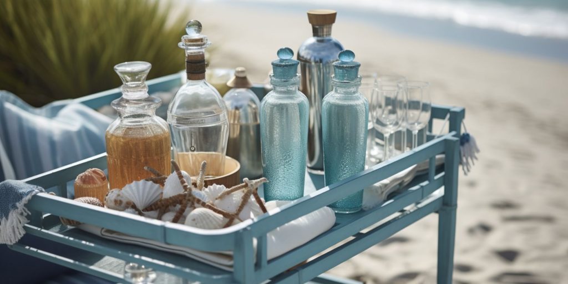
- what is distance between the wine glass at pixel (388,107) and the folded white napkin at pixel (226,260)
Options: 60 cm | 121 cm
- 60 cm
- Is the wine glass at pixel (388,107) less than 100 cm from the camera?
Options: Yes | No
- No
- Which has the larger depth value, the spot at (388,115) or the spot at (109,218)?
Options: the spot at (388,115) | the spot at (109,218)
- the spot at (388,115)
